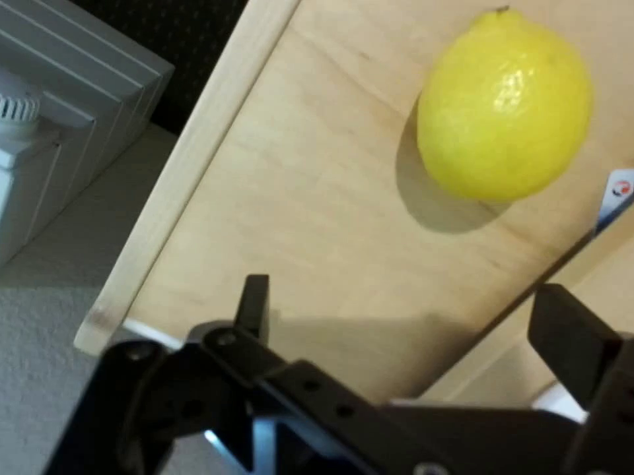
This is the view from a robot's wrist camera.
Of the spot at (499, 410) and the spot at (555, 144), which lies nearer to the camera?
the spot at (499, 410)
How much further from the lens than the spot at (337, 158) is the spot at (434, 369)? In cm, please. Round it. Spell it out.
seven centimetres
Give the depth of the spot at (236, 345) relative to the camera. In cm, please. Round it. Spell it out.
eleven centimetres
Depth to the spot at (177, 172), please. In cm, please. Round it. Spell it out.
twenty-six centimetres
